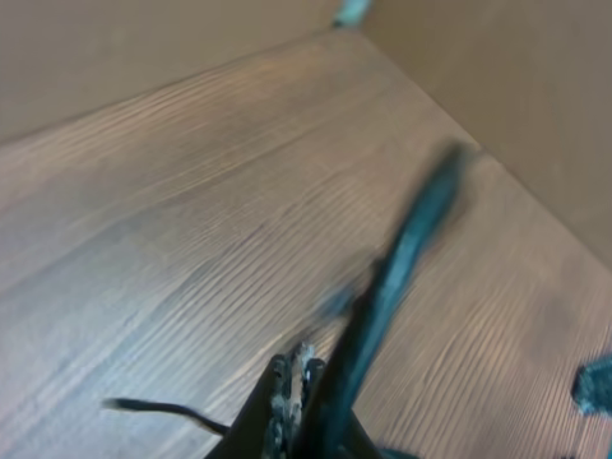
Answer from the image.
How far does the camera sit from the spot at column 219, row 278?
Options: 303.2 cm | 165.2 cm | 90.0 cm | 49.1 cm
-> 49.1 cm
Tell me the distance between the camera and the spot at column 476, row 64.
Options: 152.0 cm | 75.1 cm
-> 75.1 cm
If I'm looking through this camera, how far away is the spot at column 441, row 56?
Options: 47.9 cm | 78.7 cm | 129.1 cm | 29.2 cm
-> 78.7 cm
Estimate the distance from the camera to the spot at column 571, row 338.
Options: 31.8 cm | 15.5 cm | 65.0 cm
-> 65.0 cm
